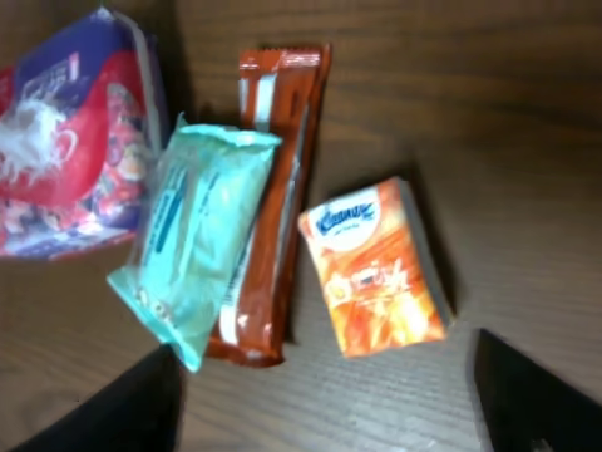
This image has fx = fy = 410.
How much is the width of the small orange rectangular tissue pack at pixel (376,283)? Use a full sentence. Edge to edge, the small orange rectangular tissue pack at pixel (376,283) spans 0.053 m.
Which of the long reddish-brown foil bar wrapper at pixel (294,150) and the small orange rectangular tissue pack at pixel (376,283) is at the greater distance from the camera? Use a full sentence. Comparing the small orange rectangular tissue pack at pixel (376,283) and the long reddish-brown foil bar wrapper at pixel (294,150), the more distant object is the long reddish-brown foil bar wrapper.
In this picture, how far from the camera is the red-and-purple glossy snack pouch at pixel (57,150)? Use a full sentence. Seen from the camera, the red-and-purple glossy snack pouch at pixel (57,150) lies at a depth of 0.222 m.
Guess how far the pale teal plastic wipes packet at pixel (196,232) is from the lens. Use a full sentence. The pale teal plastic wipes packet at pixel (196,232) sits 0.199 m from the camera.
